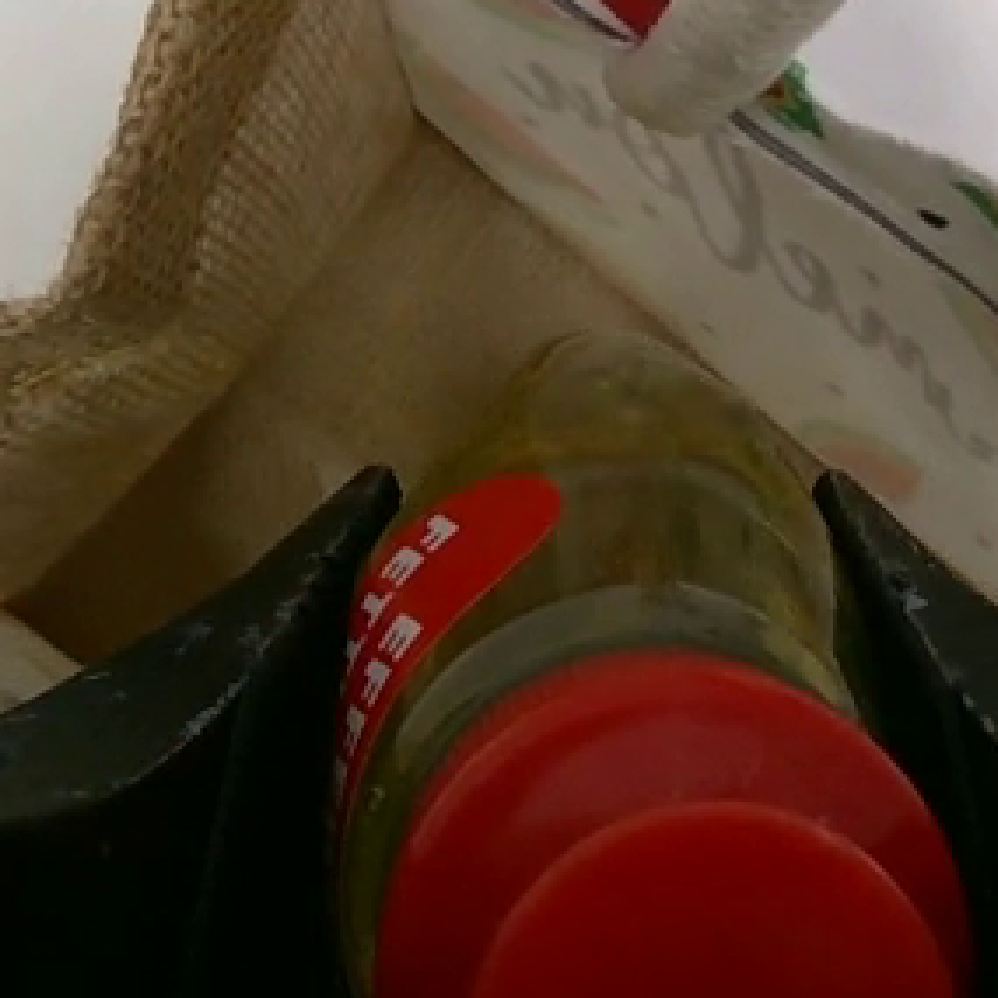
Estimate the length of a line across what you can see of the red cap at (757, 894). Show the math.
Actual size ≈ 3.3 cm
Endpoints: (390, 894), (961, 894)
Apparent size = 961 − 390 = 571 px
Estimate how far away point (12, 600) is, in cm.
24.8
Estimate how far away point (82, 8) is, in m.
0.271
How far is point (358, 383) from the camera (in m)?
0.263
